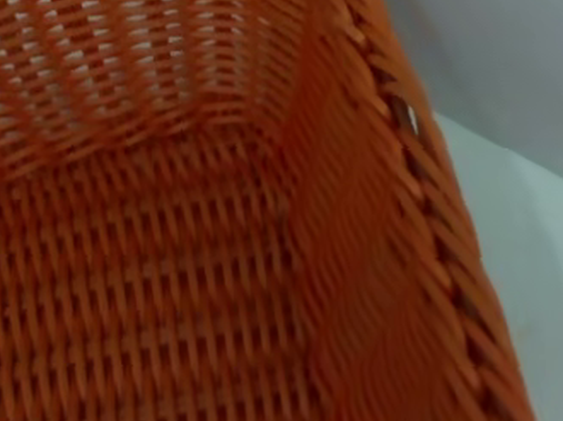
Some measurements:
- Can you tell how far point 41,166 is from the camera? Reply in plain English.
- Somewhere near 362 mm.
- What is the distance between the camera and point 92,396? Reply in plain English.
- Estimated at 313 mm.
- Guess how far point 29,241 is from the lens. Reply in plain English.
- Close to 348 mm.
